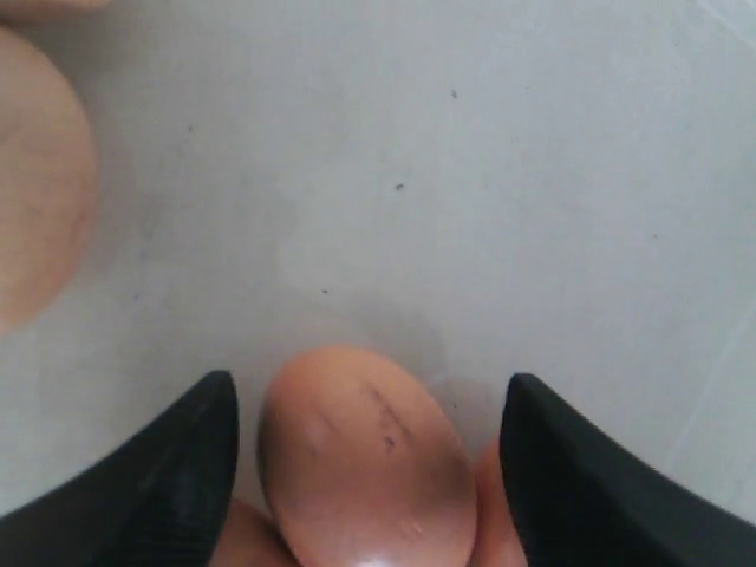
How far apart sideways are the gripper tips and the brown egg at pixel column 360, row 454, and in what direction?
Left: 0.1 in
